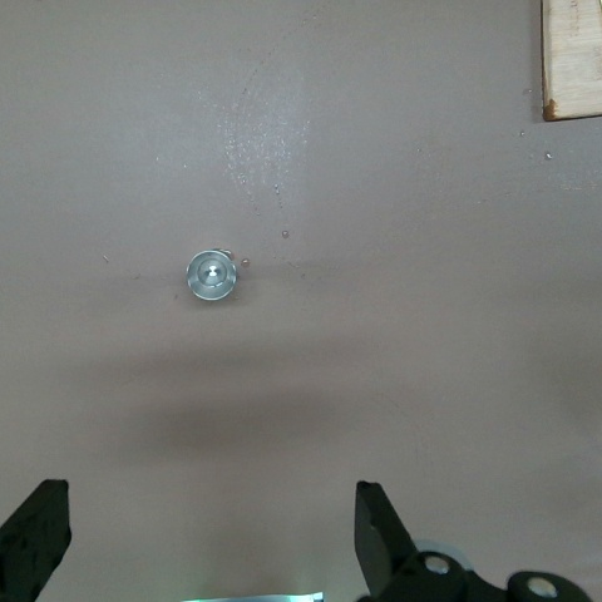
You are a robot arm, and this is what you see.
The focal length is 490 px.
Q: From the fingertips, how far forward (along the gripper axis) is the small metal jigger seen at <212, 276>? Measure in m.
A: 0.313
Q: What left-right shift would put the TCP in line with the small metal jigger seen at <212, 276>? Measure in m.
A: left by 0.021
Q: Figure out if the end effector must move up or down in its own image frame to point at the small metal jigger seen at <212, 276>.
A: up
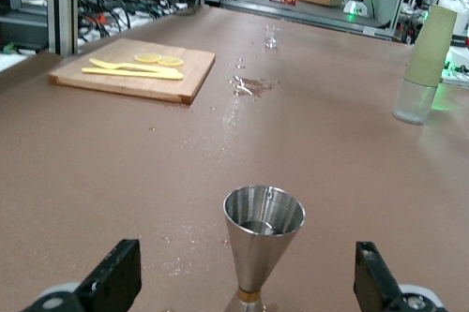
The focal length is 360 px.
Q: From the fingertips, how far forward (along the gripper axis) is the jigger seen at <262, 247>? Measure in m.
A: 0.043
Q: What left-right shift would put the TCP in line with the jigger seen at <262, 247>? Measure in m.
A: right by 0.004
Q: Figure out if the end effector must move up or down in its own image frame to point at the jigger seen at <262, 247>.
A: down
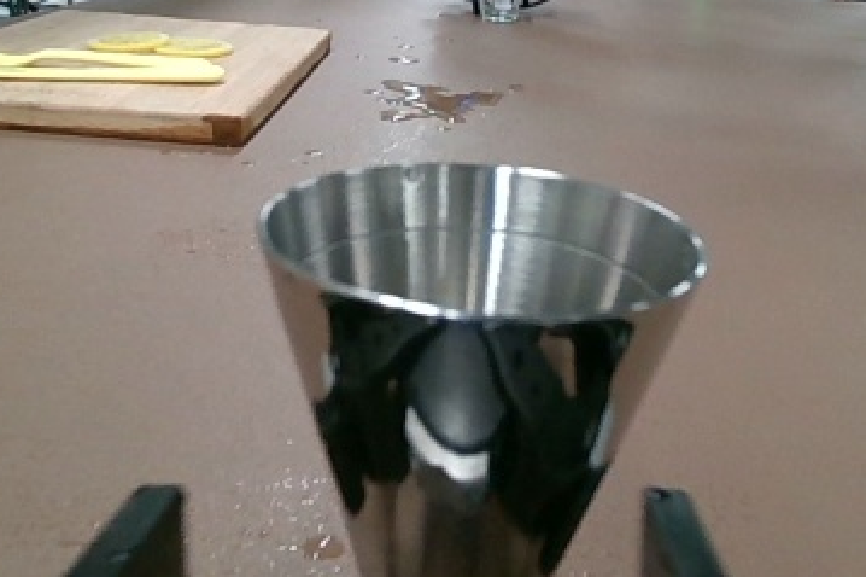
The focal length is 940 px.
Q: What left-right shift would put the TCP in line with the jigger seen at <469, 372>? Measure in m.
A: right by 0.010
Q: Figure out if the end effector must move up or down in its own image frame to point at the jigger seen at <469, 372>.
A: up
